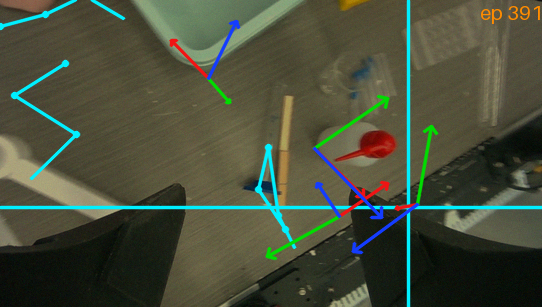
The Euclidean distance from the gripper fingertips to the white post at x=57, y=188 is 34 cm.
